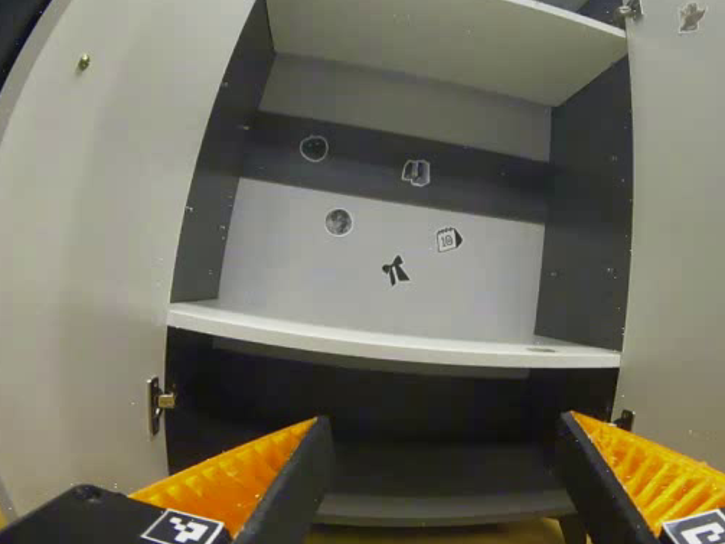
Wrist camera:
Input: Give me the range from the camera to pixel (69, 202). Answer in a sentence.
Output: Pixel (69, 202) sits 201 mm from the camera.
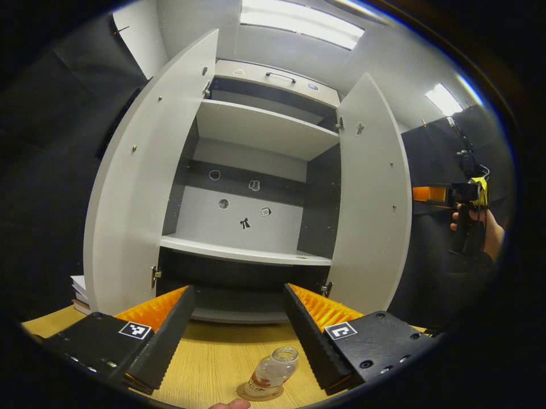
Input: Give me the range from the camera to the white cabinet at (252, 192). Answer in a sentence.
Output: The white cabinet at (252, 192) sits 683 mm from the camera.
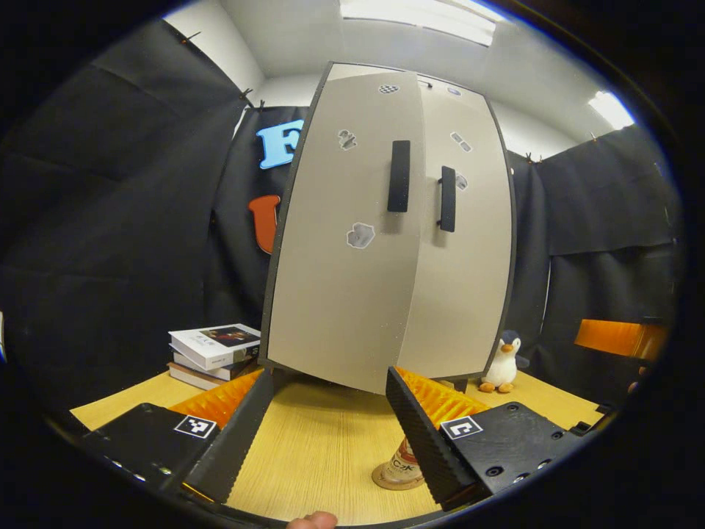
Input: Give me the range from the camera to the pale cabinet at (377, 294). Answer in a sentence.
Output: The pale cabinet at (377, 294) sits 347 mm from the camera.
